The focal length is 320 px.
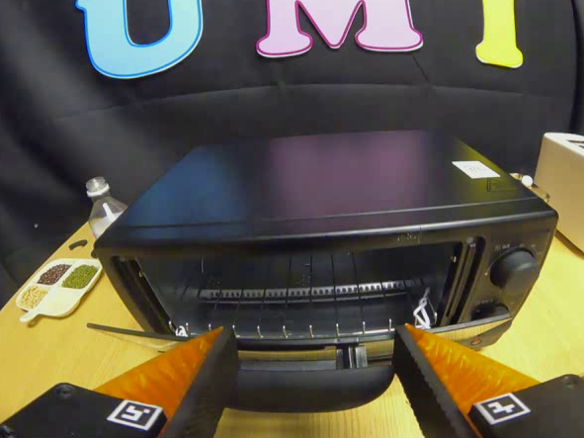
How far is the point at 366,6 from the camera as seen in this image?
52.3cm

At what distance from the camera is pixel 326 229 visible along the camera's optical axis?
181 millimetres

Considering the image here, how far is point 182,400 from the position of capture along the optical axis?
0.279ft

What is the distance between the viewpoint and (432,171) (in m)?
0.24

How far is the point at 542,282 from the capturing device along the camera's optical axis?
1.092 feet

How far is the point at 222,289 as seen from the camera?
34.7 centimetres

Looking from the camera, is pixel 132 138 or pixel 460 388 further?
pixel 132 138

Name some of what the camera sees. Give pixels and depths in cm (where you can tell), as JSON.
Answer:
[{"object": "knobs", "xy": [514, 268], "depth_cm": 18.0}, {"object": "black toaster oven", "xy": [321, 192], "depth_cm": 22.4}, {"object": "clear water bottle", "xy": [102, 207]}, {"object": "wire rack", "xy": [301, 296]}]

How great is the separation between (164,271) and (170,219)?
76 millimetres

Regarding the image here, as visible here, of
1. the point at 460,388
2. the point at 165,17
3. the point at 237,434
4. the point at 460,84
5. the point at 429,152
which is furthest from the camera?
the point at 460,84

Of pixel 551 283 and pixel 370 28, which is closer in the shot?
pixel 551 283

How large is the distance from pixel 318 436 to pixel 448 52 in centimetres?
80.3

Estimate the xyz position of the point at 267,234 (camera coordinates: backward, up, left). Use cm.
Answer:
(-18.4, -1.0, 1.4)

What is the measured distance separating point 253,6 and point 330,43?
18.8cm

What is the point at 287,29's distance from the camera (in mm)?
552

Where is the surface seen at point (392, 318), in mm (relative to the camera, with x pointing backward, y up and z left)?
(-298, -115, -99)

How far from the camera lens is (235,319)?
1.068ft

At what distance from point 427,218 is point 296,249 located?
79mm
